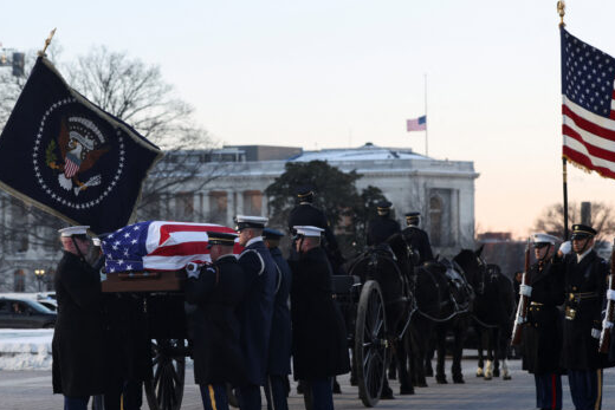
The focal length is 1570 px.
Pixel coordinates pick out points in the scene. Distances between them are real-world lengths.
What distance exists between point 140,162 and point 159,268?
319 cm

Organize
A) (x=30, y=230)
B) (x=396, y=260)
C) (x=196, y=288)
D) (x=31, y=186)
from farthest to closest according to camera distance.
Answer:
(x=30, y=230) → (x=396, y=260) → (x=31, y=186) → (x=196, y=288)

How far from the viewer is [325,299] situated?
14.4 metres

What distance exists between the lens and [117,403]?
44.0 ft

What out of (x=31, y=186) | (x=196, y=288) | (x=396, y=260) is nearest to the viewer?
(x=196, y=288)

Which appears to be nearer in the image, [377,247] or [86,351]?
[86,351]

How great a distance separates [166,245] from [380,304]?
170 inches

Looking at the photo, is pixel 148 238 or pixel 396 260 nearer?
pixel 148 238

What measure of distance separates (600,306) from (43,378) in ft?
34.6

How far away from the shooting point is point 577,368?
15241 millimetres

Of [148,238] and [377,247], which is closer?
[148,238]

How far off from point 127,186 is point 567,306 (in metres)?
4.58

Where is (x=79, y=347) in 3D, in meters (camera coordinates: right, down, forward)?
(-1.84, 1.16, 12.70)

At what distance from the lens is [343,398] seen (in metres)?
18.5

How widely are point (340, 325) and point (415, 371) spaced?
644 centimetres

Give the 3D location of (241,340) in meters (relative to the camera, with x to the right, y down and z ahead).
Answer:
(-0.55, 1.14, 13.16)

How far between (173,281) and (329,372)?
2.00 m

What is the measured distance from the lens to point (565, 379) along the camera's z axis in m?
22.5

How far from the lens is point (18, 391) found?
20.3 m

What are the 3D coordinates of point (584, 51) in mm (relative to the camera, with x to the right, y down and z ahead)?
(3299, -1829, 18674)

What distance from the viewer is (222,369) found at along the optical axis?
42.0ft

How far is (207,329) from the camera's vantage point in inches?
506

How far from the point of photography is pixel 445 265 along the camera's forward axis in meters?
21.1
